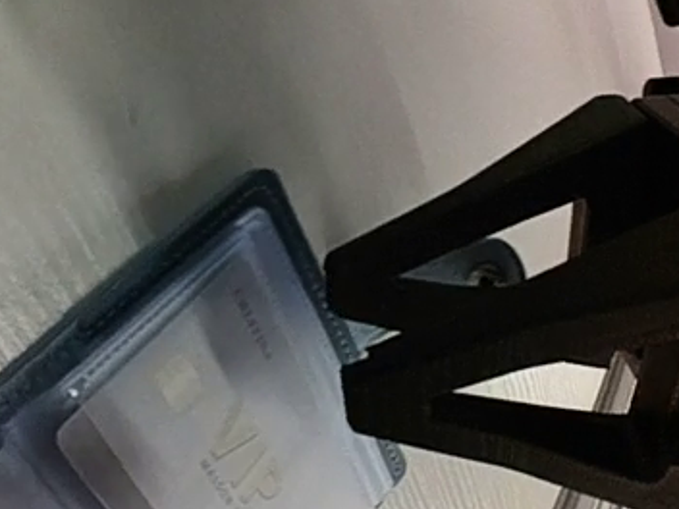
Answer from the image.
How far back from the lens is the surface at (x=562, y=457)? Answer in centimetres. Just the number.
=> 11.5
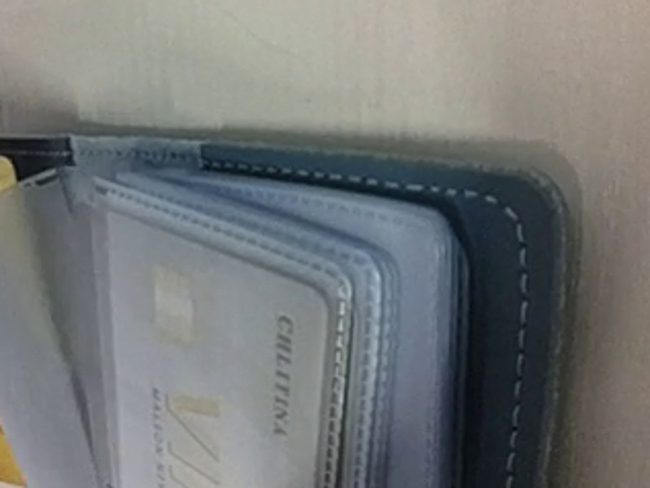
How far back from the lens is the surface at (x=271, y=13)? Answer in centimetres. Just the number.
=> 9.2
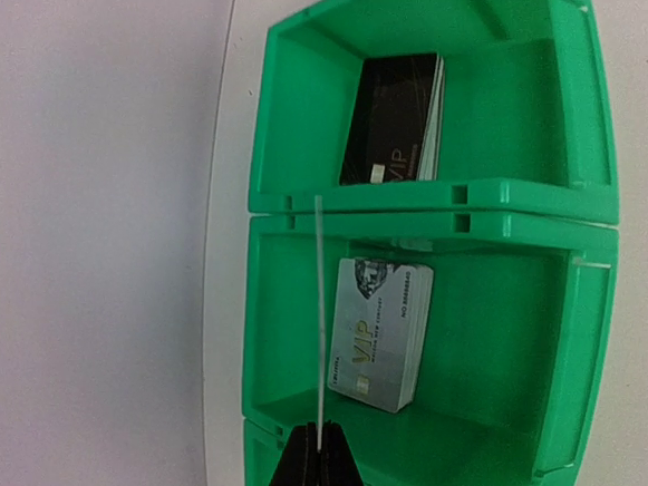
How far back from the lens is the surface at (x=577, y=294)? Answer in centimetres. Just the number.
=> 12.7
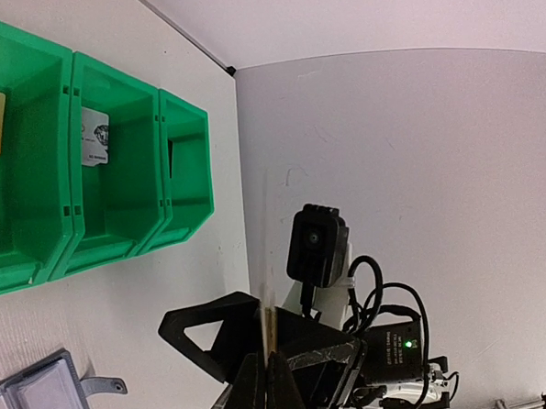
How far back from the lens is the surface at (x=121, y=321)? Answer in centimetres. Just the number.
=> 32.4
